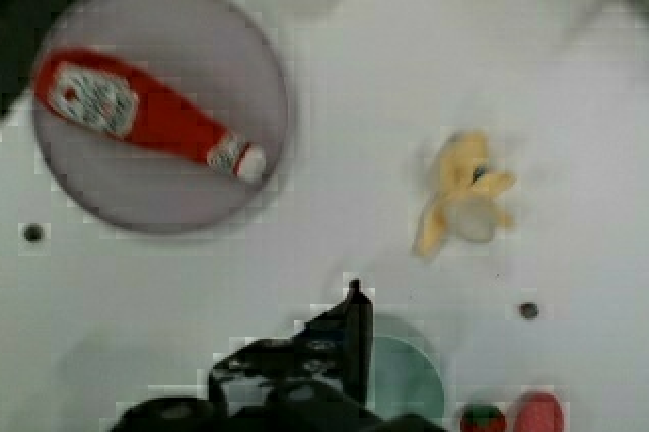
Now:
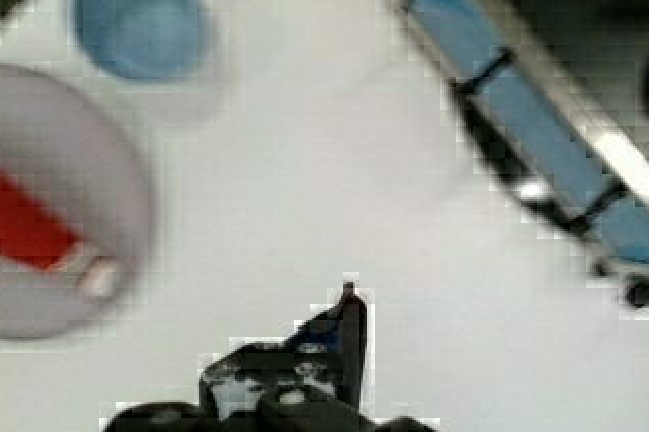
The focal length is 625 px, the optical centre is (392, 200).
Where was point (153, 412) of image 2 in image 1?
on the gripper
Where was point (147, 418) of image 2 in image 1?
on the gripper
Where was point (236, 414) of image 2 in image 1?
on the gripper
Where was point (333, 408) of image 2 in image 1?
on the gripper
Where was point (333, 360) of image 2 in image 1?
on the gripper
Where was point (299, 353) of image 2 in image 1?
on the gripper
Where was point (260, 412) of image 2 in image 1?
on the gripper
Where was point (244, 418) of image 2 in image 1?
on the gripper
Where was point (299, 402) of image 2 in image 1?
on the gripper
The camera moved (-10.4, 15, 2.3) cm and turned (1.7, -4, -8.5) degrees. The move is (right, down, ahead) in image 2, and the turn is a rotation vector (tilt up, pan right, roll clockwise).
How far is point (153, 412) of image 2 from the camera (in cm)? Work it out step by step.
Match in image 1: it moves with the camera, so can't triangulate
Estimated depth ≈ 9.1 cm
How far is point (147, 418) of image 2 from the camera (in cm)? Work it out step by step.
Match in image 1: it moves with the camera, so can't triangulate
Estimated depth ≈ 8.9 cm
